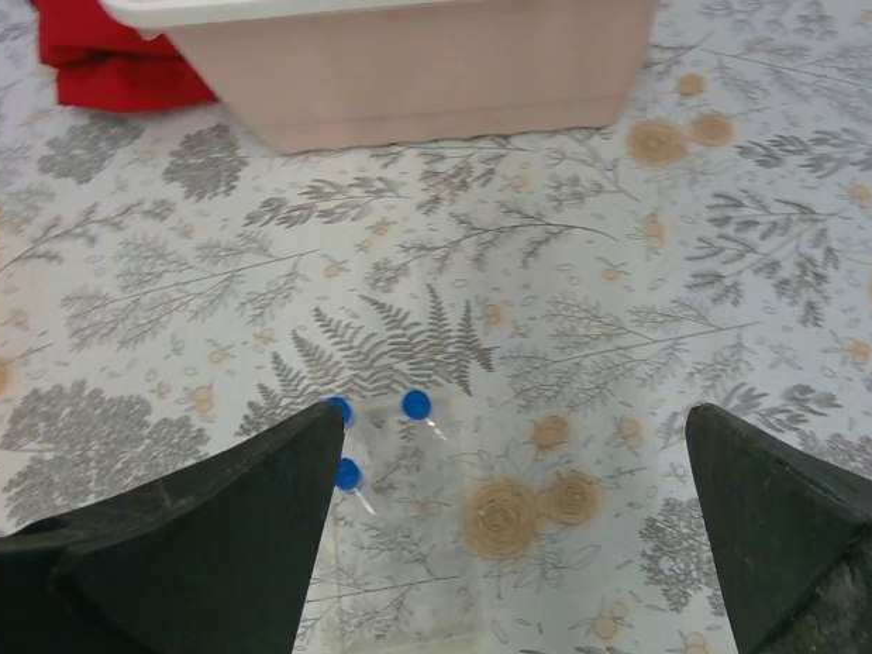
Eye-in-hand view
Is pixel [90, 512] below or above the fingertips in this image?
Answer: below
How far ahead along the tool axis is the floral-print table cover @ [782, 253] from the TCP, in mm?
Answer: 208 mm
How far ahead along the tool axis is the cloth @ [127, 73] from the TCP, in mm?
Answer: 326 mm
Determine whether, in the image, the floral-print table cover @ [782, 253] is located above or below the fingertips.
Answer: above
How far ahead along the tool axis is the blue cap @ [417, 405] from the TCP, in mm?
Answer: 72 mm
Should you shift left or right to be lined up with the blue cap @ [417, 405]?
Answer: left
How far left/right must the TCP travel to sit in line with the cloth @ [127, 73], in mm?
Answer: left by 267 mm
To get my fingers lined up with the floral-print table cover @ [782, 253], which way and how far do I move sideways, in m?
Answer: right by 0.167 m
